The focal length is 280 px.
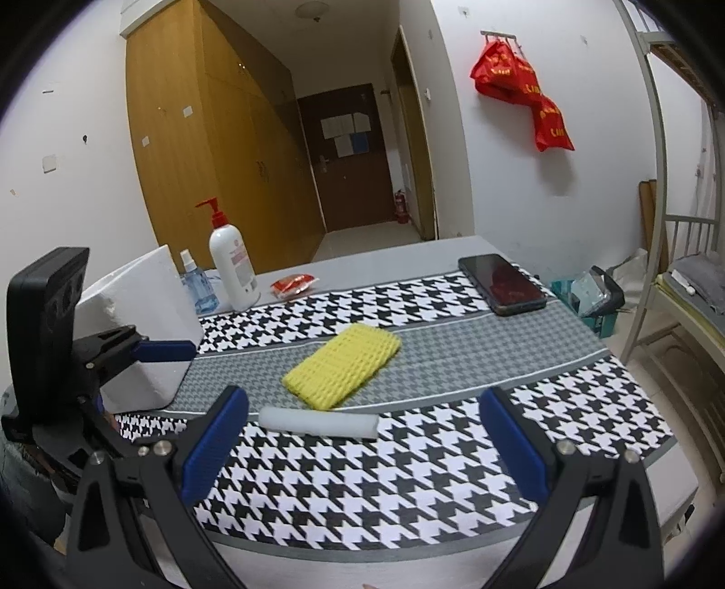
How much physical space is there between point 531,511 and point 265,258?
1.926 m

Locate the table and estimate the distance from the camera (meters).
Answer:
(408, 254), 0.518 meters

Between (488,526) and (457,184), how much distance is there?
1.539 meters

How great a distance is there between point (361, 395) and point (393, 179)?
3.808 metres

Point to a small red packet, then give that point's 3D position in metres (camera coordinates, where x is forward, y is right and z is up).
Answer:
(292, 286), at (0.440, -0.114, 0.036)

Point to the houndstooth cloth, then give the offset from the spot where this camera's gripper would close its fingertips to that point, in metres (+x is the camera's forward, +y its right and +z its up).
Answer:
(345, 476), offset (0.046, -0.014, -0.085)

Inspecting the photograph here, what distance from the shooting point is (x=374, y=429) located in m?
0.199

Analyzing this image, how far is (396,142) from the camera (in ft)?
10.717

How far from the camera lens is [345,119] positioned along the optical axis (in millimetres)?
3111

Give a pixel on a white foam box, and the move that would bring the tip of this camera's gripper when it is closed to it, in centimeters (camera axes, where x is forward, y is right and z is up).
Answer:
[141,317], offset (11.7, -25.9, 2.5)

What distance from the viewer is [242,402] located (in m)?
0.102

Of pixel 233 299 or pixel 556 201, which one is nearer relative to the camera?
pixel 233 299

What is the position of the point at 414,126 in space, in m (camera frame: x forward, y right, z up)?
(2.220, 0.495, 1.749)

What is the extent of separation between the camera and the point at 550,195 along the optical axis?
1126mm

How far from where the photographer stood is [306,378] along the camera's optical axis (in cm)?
25.4

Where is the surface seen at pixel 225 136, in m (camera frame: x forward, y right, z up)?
(1.293, -0.831, 1.039)

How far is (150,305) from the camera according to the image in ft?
0.887

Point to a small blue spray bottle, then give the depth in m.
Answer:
(197,288), 0.463 m

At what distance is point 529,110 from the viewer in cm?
91.1

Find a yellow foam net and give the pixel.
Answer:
(342, 372)

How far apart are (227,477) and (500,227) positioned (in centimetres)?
144.5

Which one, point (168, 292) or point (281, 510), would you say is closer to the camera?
point (281, 510)

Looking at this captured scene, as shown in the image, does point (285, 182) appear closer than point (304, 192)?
Yes
